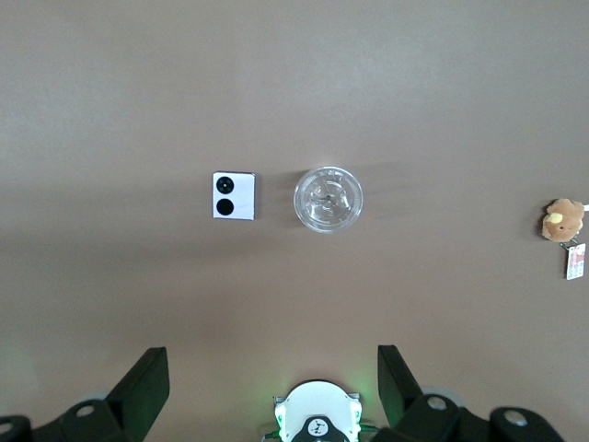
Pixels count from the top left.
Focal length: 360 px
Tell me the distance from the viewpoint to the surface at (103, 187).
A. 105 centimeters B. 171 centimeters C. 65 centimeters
C.
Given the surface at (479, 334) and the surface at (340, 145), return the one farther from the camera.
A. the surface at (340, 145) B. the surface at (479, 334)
B.
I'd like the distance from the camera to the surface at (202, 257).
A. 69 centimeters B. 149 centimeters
A.
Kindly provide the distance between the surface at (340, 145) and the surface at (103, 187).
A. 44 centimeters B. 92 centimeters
A.
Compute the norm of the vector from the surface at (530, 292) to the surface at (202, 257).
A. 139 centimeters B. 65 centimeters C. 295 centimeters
B.
